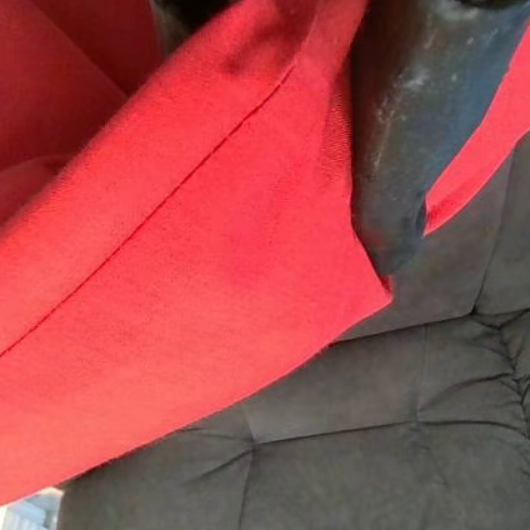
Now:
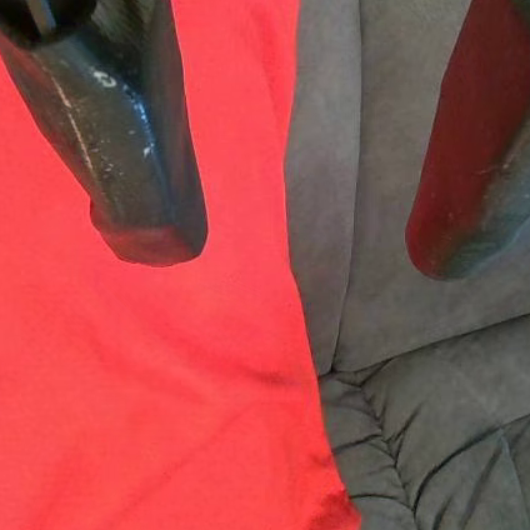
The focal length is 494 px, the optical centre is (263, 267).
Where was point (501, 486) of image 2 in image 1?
out of view
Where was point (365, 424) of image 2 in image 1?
[498, 363]
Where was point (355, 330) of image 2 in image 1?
[499, 284]
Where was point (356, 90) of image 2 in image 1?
hidden
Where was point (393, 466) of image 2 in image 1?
[519, 403]
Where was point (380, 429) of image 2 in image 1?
[512, 369]
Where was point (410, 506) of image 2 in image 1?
out of view
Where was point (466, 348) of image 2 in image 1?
out of view
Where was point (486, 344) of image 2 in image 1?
out of view
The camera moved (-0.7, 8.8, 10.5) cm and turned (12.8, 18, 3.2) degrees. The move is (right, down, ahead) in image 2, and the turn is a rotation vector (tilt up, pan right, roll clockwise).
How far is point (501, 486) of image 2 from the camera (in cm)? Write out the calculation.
Match in image 1: out of view, so can't triangulate
Estimated depth: about 56.9 cm
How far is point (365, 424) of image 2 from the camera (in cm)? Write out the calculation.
Match in image 1: (498, 363)
Lens distortion: small
Corrected for the turn = (498, 363) rotated by (-12.8, -18, -3.2) degrees = (344, 461)
Disparity in y = 461 - 424 = 37 px
Pixels from centre = 461 - 267 = 194 px
Depth = (focal length * move down - pixels from centre * move ahead) / disparity = (494 * 8.8 - 194 * 10.5) / 37 = (4347.2 - 2037) / 37 = 2310.2 / 37 = 62.4 cm
